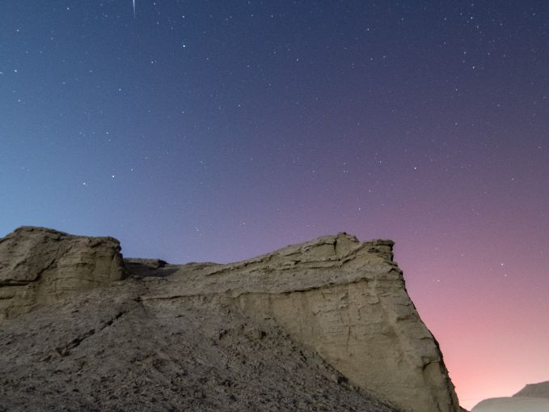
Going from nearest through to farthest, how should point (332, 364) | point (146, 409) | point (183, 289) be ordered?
point (146, 409)
point (332, 364)
point (183, 289)

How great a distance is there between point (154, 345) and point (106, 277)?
6.77m

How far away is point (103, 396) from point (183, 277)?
38.7 feet

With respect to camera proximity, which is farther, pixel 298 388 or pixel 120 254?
pixel 120 254

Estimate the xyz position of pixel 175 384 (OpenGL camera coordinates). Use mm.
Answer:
(-2839, -5176, -12285)

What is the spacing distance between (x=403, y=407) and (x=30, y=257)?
54.6 feet

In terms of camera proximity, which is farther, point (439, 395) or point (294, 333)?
point (294, 333)

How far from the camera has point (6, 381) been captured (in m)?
11.3

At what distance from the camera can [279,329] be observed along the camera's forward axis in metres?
17.7

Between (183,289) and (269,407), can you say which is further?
(183,289)

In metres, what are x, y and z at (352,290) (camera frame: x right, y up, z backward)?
(3.11, -3.49, -17.55)

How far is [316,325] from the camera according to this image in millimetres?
17655

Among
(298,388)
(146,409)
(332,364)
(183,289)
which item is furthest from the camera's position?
(183,289)

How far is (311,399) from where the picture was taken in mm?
13390

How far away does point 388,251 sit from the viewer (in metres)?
19.0

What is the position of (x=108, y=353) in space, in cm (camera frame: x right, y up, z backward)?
(-525, -471, -1348)

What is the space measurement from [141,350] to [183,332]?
2.36m

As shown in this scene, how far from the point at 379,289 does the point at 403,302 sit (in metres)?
1.00

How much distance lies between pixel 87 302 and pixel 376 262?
1228 cm

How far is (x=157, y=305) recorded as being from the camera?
18345 mm

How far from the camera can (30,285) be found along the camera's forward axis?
18.8 meters

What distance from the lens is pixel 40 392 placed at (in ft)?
35.2

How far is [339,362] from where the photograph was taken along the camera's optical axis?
16739mm
